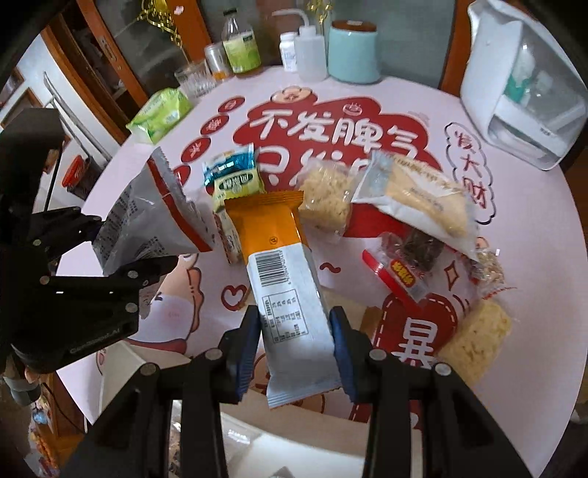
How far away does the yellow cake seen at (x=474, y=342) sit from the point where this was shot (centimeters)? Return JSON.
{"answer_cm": 14.7}
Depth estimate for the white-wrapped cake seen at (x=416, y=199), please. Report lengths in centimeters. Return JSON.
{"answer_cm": 19.1}
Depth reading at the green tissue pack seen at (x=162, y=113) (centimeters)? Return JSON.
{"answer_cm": 34.9}
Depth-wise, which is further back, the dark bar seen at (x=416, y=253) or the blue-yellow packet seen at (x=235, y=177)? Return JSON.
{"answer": "blue-yellow packet"}
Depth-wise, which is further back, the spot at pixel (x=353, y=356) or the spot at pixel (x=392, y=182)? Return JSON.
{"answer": "spot at pixel (x=392, y=182)"}
